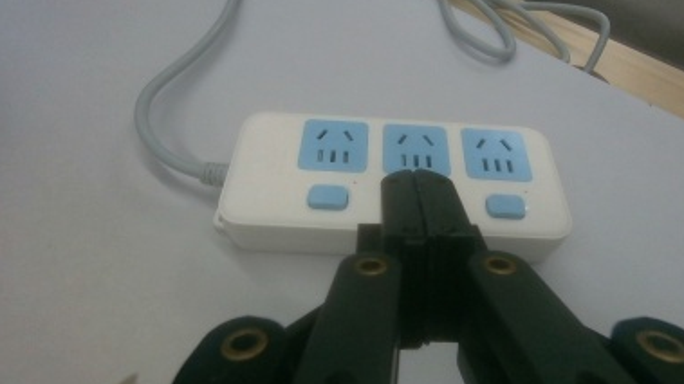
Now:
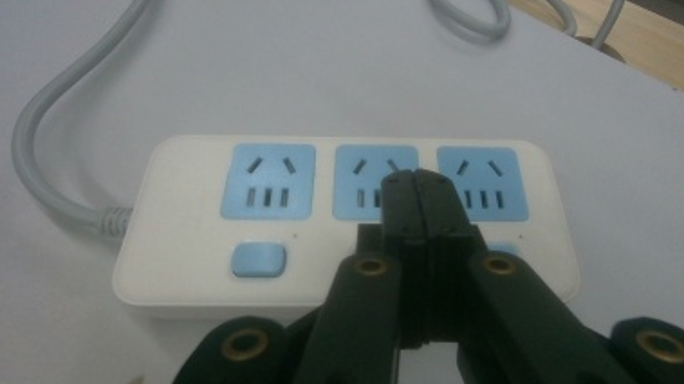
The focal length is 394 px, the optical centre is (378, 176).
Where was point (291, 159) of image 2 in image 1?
[349, 132]
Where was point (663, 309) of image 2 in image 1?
[641, 263]
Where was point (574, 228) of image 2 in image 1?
[569, 201]
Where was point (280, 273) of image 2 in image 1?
[345, 207]
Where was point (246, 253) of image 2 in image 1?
[318, 192]
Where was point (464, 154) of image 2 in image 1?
[482, 134]
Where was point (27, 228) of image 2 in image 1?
[137, 181]
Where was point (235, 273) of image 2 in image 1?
[310, 205]
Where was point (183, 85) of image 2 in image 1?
[254, 84]
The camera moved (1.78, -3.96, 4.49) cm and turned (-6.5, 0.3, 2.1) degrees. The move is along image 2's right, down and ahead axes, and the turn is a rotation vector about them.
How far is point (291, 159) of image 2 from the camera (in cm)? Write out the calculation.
In image 1: (349, 132)
Lens distortion: small
With the camera's turn undone = (349, 132) rotated by (6.5, -0.3, -2.1) degrees = (344, 87)
Disparity in y = 87 − 159 = -72 px
Pixels from centre = 87 − 176 = -89 px
Depth = (focal length × move down − pixels from centre × move ahead) ÷ disparity = (394 × (-3.96) − (-89) × 4.49) ÷ (-72) = (-1560.24 − (-399.61)) ÷ (-72) = -1160.63 ÷ (-72) = 16.1 cm
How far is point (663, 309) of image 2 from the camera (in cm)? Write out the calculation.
In image 1: (641, 263)
Lens distortion: small
With the camera's turn undone = (641, 263) rotated by (6.5, -0.3, -2.1) degrees = (636, 207)
Disparity in y = 207 − 309 = -102 px
Pixels from centre = 207 − 176 = 31 px
Depth = (focal length × move down − pixels from centre × move ahead) ÷ disparity = (394 × (-3.96) − 31 × 4.49) ÷ (-102) = (-1560.24 − 139.19) ÷ (-102) = -1699.43 ÷ (-102) = 16.7 cm
